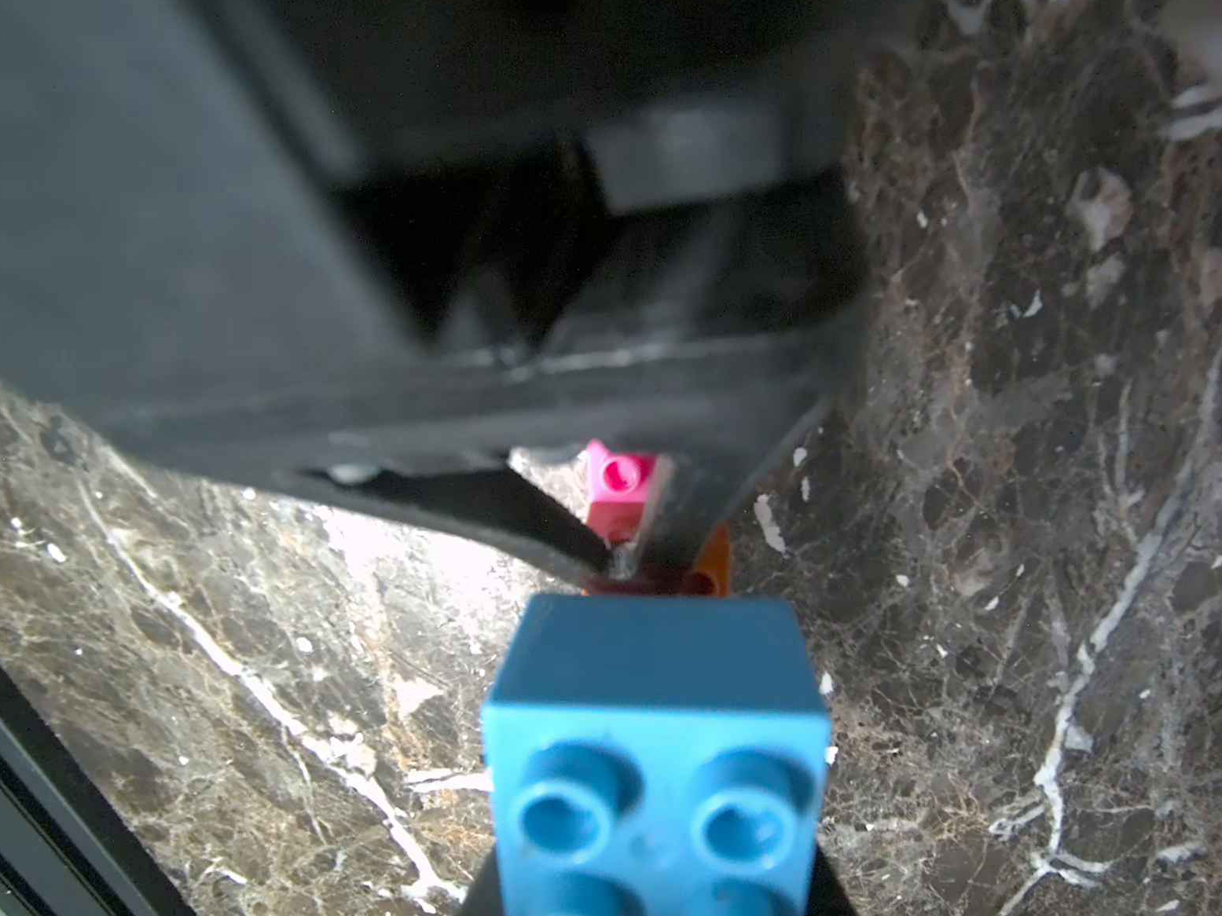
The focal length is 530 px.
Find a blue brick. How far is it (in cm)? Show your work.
Position in the image: (655, 727)
Opposite edges: (486, 763), (830, 763)
Apparent size = 830 - 486 = 344 px
Actual size ≈ 3.2 cm
Depth = focal length · actual size / apparent size = 530 · 3.2 / 344 = 4.9 cm
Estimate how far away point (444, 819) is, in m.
0.195
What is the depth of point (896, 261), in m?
0.125
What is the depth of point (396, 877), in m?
0.207
